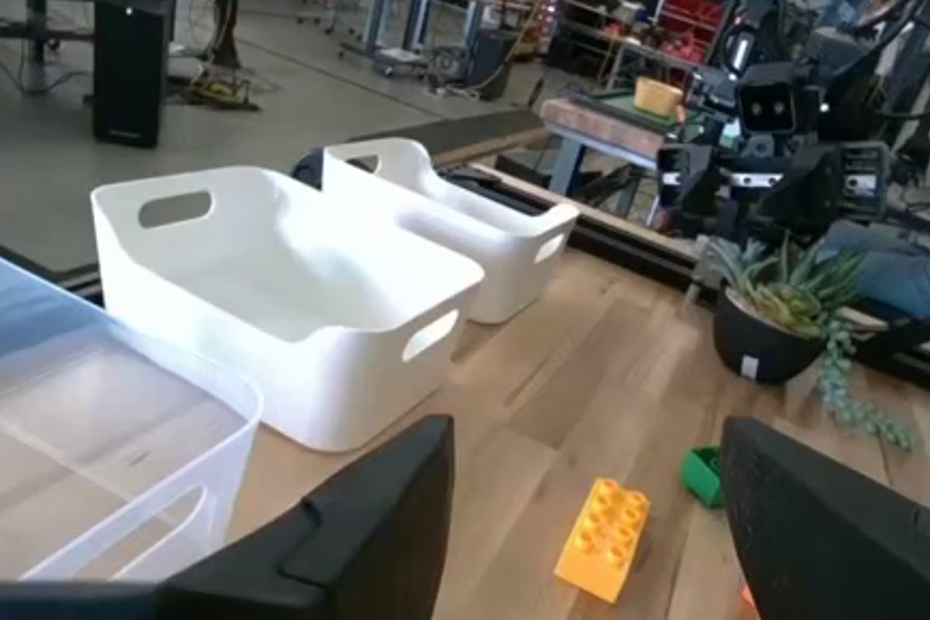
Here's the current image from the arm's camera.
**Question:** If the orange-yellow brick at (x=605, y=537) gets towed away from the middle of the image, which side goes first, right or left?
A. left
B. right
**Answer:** B.

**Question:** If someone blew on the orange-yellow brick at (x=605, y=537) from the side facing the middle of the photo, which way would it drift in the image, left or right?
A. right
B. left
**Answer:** A.

